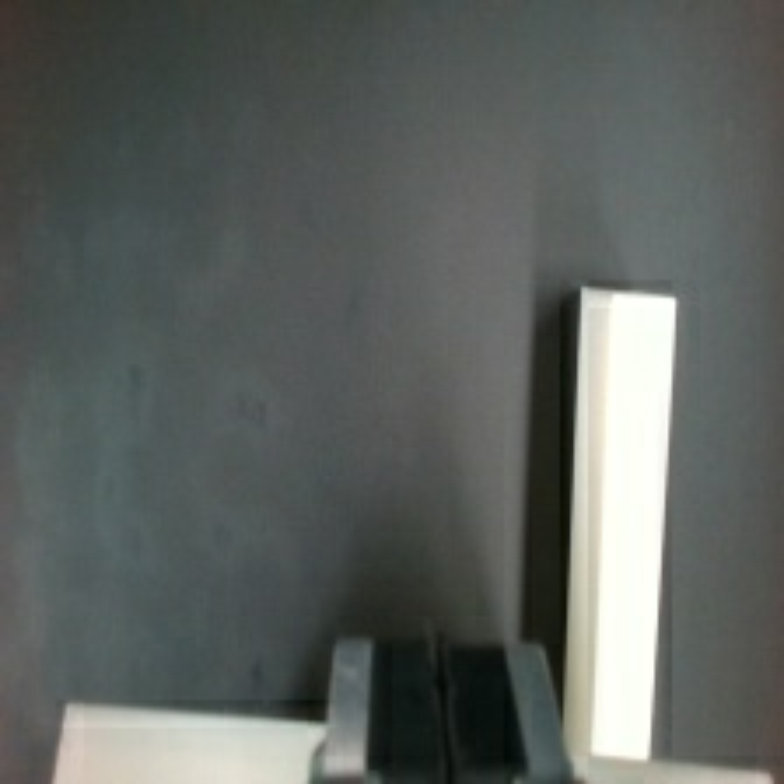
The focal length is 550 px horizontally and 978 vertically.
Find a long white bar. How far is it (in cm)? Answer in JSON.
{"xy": [624, 526], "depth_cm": 18.6}
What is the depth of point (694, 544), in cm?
22.0
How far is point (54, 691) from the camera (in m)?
0.218
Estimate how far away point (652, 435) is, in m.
0.183
